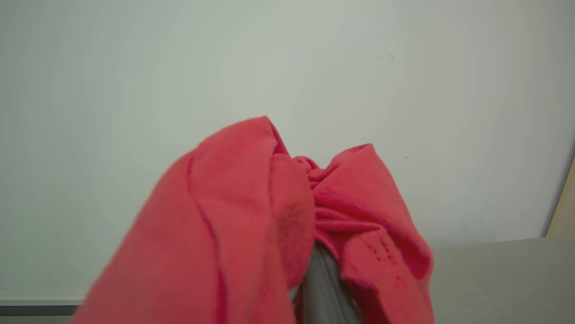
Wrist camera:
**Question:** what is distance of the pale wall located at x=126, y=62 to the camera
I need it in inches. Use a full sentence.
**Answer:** From the viewpoint of this photo, the pale wall located at x=126, y=62 is 21.5 inches away.

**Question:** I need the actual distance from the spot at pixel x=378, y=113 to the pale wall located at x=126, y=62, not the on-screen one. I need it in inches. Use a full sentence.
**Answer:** A string stretched from the spot at pixel x=378, y=113 to the pale wall located at x=126, y=62 would measure 27.1 inches.

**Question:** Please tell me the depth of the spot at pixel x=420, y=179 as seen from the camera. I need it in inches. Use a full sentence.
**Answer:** Judging by eye, the spot at pixel x=420, y=179 is 30.3 inches from the camera.

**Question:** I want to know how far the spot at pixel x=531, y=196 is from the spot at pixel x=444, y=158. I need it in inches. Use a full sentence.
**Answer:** The actual distance between the spot at pixel x=531, y=196 and the spot at pixel x=444, y=158 is close to 20.3 inches.

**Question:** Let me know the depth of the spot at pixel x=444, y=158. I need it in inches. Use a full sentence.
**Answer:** In this image, the depth of the spot at pixel x=444, y=158 is roughly 30.3 inches.

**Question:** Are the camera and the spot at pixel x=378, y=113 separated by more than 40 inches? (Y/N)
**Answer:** N.

